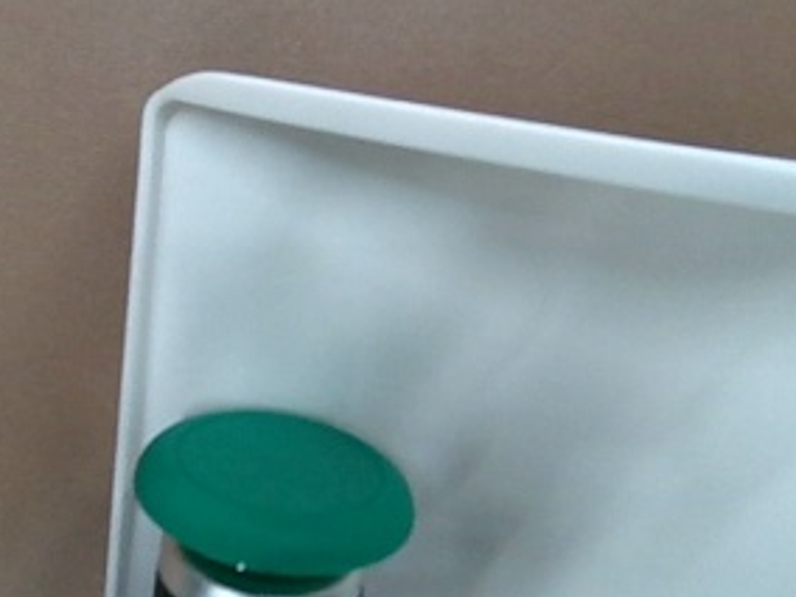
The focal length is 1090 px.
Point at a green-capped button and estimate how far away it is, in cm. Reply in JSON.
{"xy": [270, 494], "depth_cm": 15.0}
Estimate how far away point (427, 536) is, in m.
0.170
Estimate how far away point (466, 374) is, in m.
0.161
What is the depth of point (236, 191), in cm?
15.3
